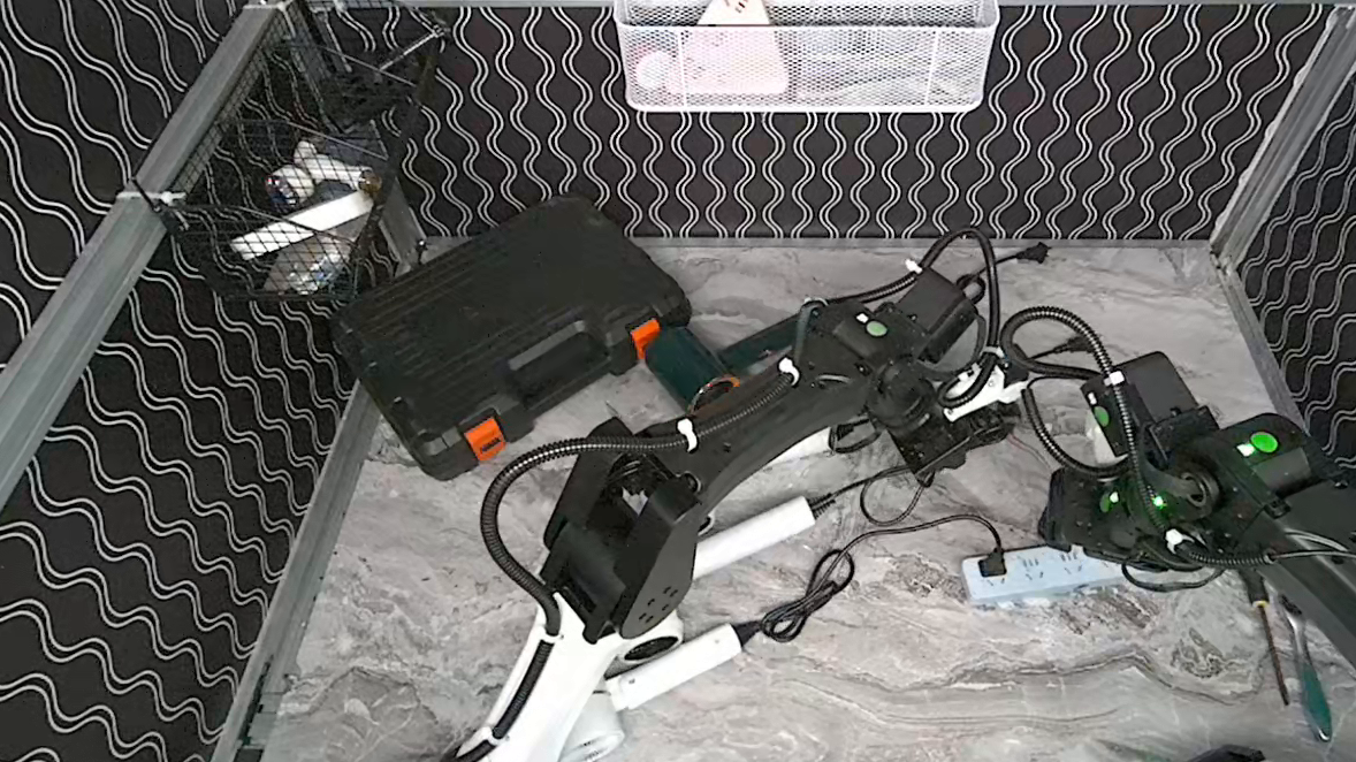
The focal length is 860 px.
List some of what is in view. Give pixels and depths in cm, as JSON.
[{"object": "white items in basket", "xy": [326, 203], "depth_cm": 77.9}, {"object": "black plastic tool case", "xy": [463, 347], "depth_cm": 102.9}, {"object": "black wire basket", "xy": [279, 188], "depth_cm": 85.2}, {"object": "pink triangular card", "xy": [734, 42], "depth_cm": 93.3}]
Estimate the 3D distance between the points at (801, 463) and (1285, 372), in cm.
67.1
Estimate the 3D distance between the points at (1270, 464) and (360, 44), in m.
1.028
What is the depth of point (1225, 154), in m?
1.150
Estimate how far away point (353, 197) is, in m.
0.790
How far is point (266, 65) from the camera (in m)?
0.858
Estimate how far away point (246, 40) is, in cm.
86.6
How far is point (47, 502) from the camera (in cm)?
64.3
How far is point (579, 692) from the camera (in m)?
0.614
